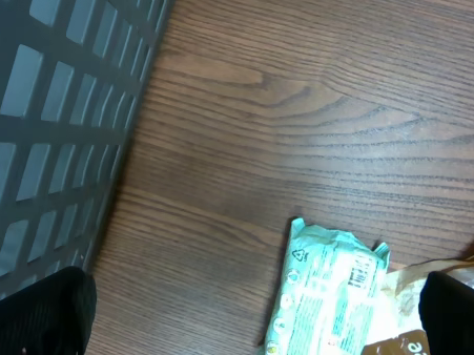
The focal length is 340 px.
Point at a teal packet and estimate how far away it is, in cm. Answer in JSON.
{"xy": [333, 271], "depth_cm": 25.7}
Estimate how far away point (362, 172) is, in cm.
27.7
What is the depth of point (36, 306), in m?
0.074
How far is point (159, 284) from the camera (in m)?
0.291
